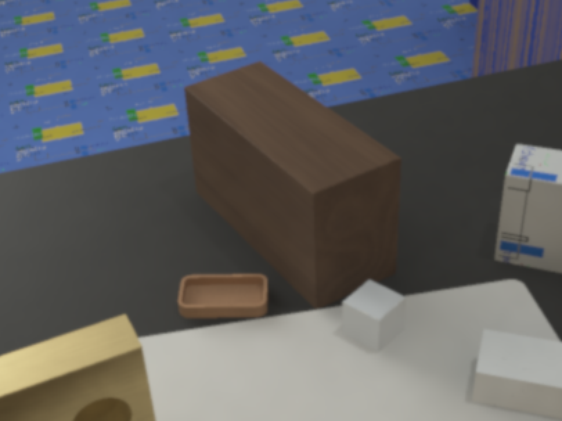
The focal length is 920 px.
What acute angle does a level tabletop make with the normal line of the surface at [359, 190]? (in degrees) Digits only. 0
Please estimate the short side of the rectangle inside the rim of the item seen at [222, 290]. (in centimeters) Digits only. 3.2
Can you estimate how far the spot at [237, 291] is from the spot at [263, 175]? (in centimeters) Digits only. 9.4
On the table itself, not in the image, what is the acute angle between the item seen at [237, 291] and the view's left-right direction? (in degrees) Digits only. 1
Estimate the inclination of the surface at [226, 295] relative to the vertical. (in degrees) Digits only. 90
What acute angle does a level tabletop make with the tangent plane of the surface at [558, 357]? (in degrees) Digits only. 0
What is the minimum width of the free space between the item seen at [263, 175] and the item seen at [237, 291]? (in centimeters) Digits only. 1.7
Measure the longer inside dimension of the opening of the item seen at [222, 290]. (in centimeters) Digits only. 6.2
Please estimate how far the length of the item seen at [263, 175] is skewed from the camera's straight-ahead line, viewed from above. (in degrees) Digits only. 31
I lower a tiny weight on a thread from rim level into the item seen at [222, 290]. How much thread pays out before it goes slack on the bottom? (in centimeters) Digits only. 0.8
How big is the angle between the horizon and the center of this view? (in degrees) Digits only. 36
